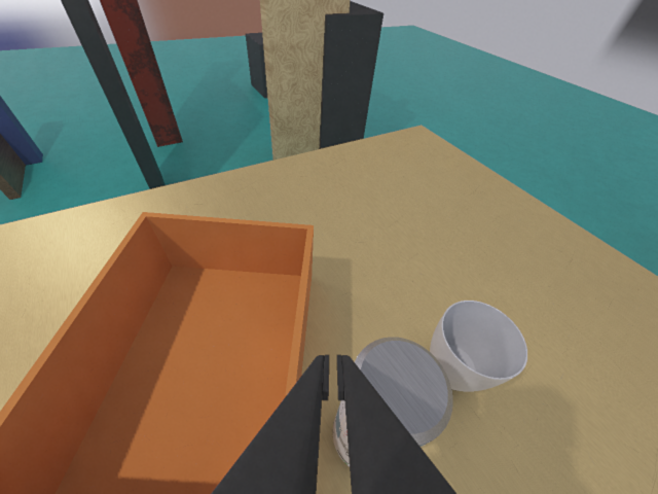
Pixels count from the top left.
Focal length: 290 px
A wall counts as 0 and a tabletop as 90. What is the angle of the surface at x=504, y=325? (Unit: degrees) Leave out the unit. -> 2
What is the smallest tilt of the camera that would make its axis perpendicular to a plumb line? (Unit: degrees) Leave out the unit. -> 48
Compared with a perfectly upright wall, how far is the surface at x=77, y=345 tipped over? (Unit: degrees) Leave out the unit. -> 0
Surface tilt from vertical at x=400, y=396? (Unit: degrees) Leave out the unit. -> 90
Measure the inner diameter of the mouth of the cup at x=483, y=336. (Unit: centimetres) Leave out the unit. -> 6.6
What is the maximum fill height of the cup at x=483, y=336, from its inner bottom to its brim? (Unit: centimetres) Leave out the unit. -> 6.6
